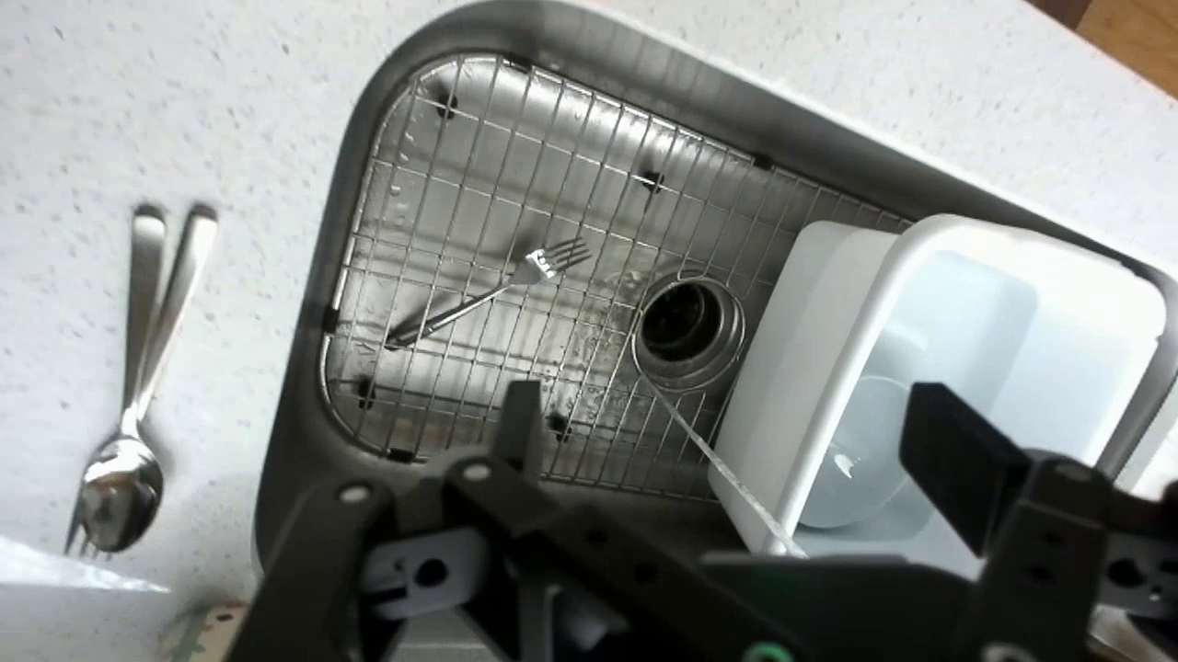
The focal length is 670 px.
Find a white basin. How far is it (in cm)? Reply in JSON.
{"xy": [801, 323], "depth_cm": 59.7}
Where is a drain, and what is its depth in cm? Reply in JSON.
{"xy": [686, 325], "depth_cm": 70.9}
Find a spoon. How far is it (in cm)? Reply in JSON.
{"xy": [122, 492], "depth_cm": 31.0}
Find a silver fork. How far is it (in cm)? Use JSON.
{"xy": [538, 265], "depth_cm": 57.0}
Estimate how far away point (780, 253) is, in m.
0.669
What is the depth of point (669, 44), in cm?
34.0
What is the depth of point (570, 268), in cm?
61.3
